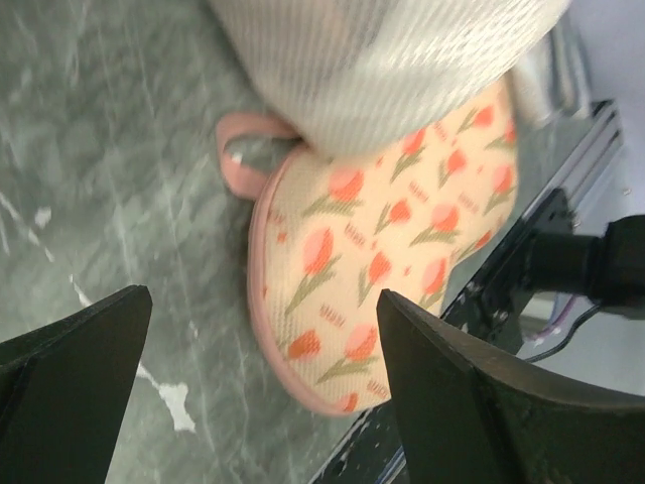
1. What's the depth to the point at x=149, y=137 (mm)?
Approximately 229 mm.
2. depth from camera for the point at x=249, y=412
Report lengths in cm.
The point at x=249, y=412 sits about 28.3 cm away.
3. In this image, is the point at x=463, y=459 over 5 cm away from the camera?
yep
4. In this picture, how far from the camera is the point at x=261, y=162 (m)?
That's 0.277 m.
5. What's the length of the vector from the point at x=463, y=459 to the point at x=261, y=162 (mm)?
My estimate is 224 mm.
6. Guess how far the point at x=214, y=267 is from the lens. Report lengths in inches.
Its depth is about 10.2 in.
